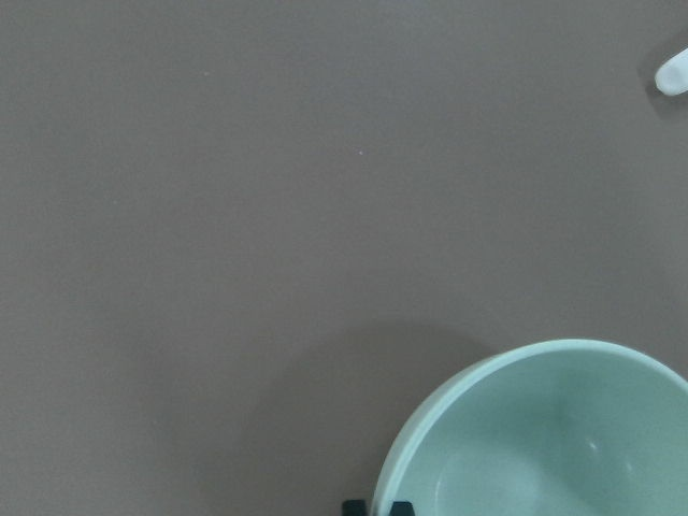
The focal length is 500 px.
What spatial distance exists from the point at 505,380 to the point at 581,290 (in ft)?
0.204

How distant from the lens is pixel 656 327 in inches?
8.98

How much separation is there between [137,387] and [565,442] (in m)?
0.169

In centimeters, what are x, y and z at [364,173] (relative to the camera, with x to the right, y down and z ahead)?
(0.9, -3.6, 20.8)

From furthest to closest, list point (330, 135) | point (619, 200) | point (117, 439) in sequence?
1. point (619, 200)
2. point (330, 135)
3. point (117, 439)

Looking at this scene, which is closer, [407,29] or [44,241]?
[44,241]

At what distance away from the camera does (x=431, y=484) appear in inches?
7.72

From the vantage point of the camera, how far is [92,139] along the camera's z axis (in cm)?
18.9

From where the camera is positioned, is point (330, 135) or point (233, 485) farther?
point (330, 135)

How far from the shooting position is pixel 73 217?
0.185 m

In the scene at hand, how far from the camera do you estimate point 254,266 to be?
19.6 cm

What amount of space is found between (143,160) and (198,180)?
0.070 ft

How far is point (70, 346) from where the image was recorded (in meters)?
0.181

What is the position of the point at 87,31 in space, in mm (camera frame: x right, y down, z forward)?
(-99, -88, 192)

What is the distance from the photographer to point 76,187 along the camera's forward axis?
18.6 centimetres

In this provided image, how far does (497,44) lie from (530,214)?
0.258ft

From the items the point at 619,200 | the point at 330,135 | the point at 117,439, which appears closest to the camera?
the point at 117,439

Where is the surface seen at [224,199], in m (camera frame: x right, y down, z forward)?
(-0.047, -0.024, 0.196)

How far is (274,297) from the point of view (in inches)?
7.72

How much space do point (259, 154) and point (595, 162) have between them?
152mm

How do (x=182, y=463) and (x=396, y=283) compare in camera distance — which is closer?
(x=182, y=463)

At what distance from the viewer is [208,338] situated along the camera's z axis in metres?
0.190

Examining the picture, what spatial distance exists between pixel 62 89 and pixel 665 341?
0.906 feet
